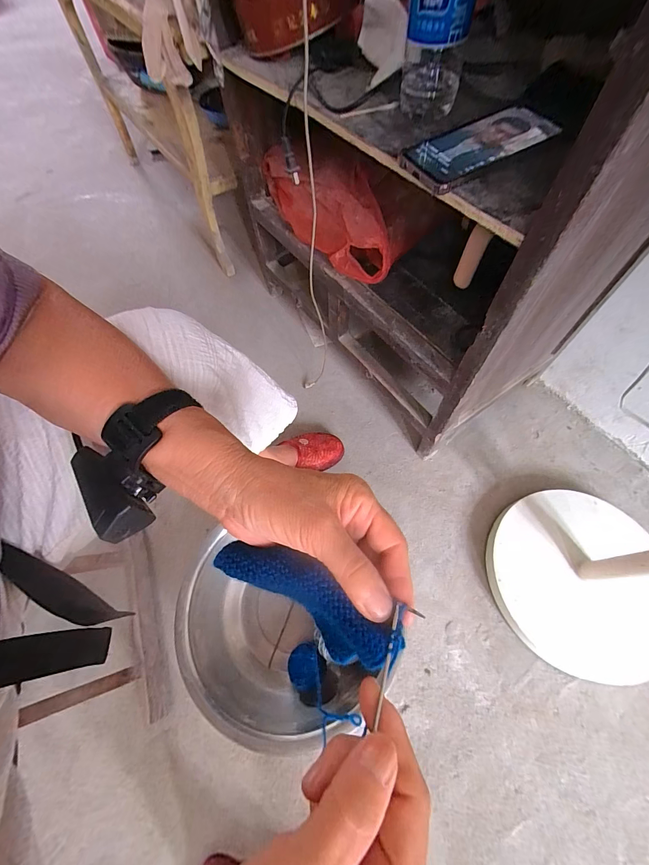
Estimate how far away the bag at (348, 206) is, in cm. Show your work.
Edge pixels: (272, 145), (405, 253)
Physical span across the view ≈ 29.5 cm
Span in the image = √((405 − 272)² + (253 − 145)²) = 171 px
Focal length ≈ 340 px
Distance = focal length × physical span ÷ span in the image = 340 × 29.5 ÷ 171 = 58.7 cm
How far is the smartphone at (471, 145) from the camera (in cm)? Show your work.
Edge pixels: (414, 178), (540, 115)
Physical span across the view ≈ 14.4 cm
Span in the image = √((540 − 414)² + (178 − 115)²) = 141 px
Distance = focal length × physical span ÷ span in the image = 340 × 14.4 ÷ 141 = 34.7 cm
